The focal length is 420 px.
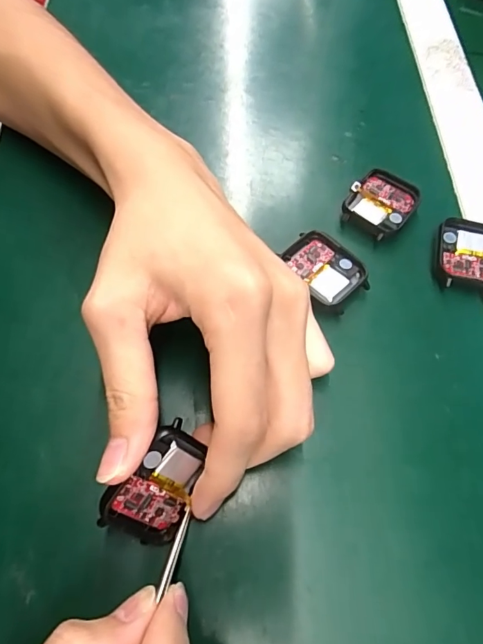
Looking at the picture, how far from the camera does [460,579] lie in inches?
6.83

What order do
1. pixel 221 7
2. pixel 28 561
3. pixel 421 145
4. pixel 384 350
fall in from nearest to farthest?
pixel 28 561 → pixel 384 350 → pixel 421 145 → pixel 221 7

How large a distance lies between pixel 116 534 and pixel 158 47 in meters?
0.339

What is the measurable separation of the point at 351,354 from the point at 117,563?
5.64 inches

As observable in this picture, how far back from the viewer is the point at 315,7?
0.357 meters

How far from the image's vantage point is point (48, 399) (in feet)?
0.661

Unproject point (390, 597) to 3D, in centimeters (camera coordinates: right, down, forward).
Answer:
(6.1, 11.2, 17.0)

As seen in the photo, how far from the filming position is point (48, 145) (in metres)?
0.244

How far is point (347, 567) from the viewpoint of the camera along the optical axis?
0.174 m

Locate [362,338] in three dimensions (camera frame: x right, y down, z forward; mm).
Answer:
(63, 8, 218)

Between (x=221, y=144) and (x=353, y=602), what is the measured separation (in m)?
0.263

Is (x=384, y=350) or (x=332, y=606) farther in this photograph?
(x=384, y=350)

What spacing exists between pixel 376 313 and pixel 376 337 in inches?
0.55

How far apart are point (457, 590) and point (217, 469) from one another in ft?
0.370

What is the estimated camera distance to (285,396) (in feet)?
0.523

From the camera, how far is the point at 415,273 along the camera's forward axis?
0.773 ft

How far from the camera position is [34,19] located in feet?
0.804

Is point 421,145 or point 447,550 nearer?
point 447,550

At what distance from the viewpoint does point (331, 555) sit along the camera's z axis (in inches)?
6.92

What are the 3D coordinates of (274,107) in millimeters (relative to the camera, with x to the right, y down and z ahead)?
(24, -153, 300)

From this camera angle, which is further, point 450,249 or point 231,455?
point 450,249

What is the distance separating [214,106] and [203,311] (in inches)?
8.40

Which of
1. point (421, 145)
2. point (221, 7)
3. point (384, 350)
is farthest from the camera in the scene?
point (221, 7)
